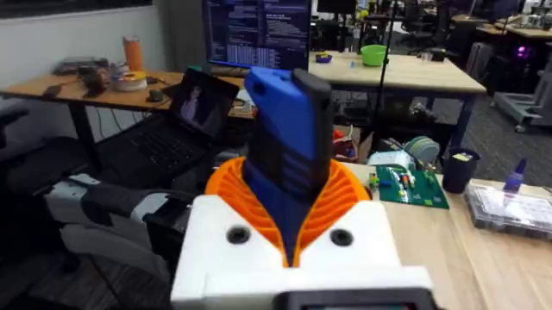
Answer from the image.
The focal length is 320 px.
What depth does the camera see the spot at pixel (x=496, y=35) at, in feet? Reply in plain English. Roughly 16.6 feet from the viewpoint.
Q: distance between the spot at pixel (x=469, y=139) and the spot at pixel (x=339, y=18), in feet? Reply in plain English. 9.1 feet
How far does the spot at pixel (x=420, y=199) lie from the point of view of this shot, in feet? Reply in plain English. 2.5 feet, roughly.
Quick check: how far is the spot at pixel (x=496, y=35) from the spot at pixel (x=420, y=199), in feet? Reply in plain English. The distance is about 18.7 feet.
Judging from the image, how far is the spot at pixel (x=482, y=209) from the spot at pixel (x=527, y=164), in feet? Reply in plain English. Close to 8.8 feet.
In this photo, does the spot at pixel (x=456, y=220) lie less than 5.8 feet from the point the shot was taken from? yes
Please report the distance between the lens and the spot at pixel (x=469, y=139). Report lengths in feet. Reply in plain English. 10.4 feet.
